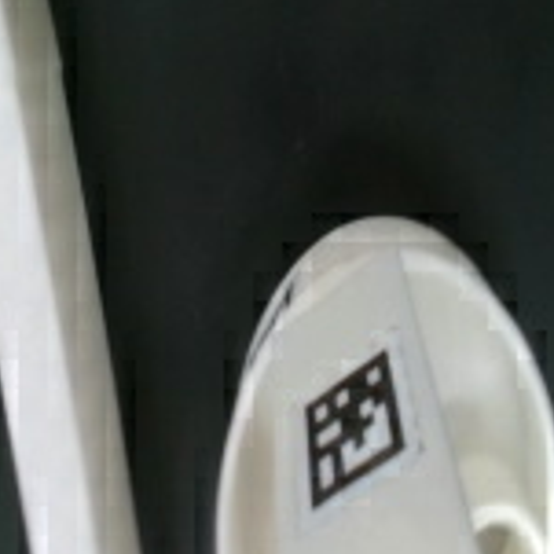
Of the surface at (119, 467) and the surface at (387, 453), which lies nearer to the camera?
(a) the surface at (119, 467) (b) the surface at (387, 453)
b
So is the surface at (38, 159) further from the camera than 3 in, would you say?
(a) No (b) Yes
b
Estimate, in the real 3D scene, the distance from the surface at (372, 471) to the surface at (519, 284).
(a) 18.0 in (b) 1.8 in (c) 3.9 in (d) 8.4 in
c
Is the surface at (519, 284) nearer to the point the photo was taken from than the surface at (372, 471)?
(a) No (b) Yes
a
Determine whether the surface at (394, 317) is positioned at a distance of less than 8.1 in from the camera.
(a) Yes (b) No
a
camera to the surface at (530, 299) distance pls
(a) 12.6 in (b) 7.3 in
b
